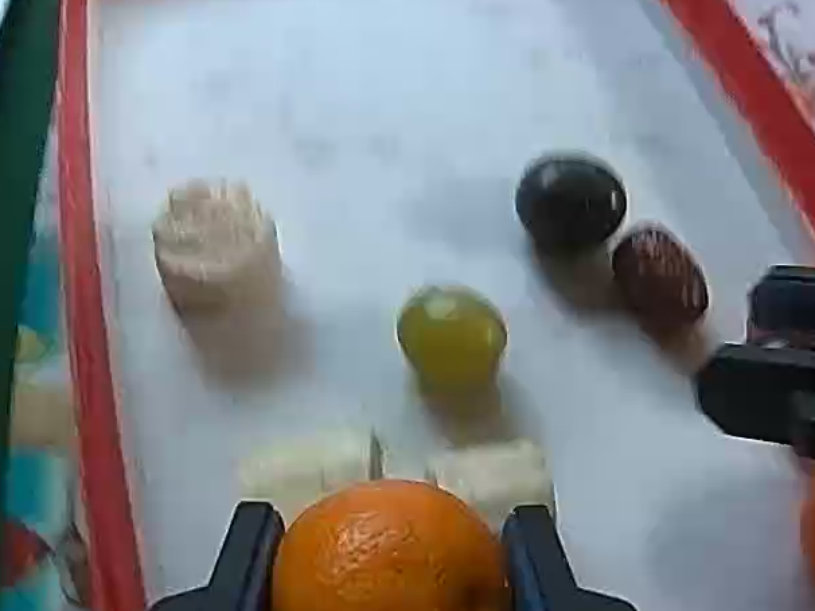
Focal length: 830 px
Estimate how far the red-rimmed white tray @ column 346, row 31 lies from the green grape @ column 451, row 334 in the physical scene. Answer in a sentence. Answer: A straight line from the green grape @ column 451, row 334 to the red-rimmed white tray @ column 346, row 31 would be 4.9 inches long.
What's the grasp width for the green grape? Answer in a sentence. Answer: Measured across, the green grape comes to 1.0 inches.
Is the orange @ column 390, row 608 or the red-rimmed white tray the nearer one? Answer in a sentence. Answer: Of the orange @ column 390, row 608 and the red-rimmed white tray, nearest the camera position is the orange.
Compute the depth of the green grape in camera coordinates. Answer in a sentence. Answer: In this image, the depth of the green grape is roughly 7.4 inches.
